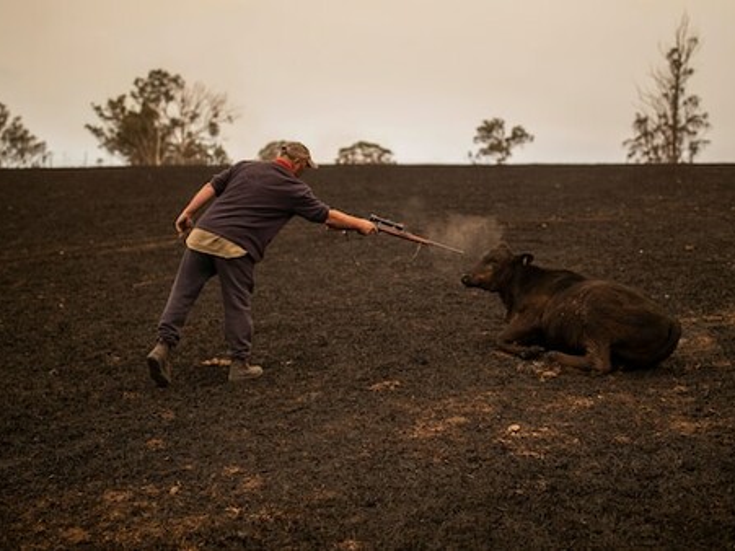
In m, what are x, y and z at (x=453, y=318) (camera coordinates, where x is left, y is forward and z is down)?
(-1.15, 9.16, 0.57)

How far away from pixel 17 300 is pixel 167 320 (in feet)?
18.7

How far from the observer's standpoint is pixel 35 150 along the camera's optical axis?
217ft

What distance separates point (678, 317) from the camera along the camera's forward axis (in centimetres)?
857

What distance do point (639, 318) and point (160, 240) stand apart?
11849 millimetres

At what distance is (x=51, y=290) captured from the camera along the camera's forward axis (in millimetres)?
11583

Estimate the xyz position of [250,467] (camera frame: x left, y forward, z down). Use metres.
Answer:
(0.79, 4.74, 1.29)

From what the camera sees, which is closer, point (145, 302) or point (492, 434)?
point (492, 434)

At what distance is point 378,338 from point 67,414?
352 cm

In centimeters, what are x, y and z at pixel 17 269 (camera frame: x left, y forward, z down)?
(640, 1306, -10)

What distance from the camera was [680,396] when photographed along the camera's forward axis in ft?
18.8

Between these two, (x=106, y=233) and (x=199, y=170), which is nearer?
(x=106, y=233)

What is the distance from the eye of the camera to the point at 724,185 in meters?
19.0

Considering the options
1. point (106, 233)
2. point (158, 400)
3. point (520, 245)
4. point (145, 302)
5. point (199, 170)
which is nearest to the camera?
point (158, 400)

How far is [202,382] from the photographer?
6875mm

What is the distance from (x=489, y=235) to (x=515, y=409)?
29.9 feet

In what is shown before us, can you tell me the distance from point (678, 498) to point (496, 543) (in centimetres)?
120

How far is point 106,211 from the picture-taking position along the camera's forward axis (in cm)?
1881

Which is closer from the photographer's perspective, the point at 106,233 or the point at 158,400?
the point at 158,400

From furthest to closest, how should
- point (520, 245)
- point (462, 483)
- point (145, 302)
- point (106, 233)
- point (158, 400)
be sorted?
point (106, 233) → point (520, 245) → point (145, 302) → point (158, 400) → point (462, 483)

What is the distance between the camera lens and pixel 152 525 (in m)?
4.01

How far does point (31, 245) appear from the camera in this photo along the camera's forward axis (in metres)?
15.1

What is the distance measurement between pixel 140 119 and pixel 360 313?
49.5m
